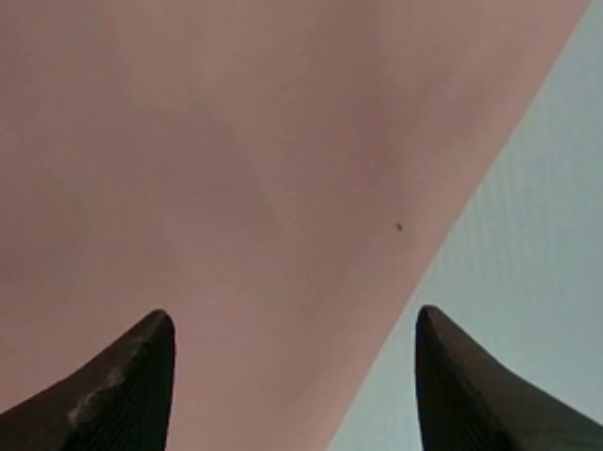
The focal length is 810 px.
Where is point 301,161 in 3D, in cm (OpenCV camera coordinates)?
(0.0, -1.5, 19.6)

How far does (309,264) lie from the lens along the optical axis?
207 mm

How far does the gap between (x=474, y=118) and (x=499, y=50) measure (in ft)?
0.061

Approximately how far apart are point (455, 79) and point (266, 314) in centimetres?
7.7

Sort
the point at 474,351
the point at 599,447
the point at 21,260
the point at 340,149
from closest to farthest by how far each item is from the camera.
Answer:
the point at 599,447, the point at 474,351, the point at 21,260, the point at 340,149

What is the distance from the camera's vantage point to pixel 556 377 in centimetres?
26.4

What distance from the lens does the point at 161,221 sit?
7.28 inches

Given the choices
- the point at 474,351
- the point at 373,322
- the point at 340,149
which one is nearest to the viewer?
the point at 474,351

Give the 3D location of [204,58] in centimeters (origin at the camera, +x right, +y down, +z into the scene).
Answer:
(-2.1, -3.7, 17.7)

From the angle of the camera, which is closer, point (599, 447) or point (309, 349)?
point (599, 447)

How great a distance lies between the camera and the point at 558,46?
21.9 centimetres

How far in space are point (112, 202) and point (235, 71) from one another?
4.0cm

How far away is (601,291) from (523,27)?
0.096m

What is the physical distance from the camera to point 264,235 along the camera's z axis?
198 mm

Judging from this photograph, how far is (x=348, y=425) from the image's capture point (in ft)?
0.761

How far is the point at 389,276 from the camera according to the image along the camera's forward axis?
22.0cm

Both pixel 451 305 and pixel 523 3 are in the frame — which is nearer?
pixel 523 3

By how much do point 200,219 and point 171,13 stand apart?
4.7 centimetres

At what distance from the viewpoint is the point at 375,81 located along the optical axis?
0.197 m

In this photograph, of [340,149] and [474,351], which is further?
[340,149]

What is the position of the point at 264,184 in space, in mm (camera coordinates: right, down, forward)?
(-9, -10, 194)

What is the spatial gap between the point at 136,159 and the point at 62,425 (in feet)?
0.312

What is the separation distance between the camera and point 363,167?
204 millimetres
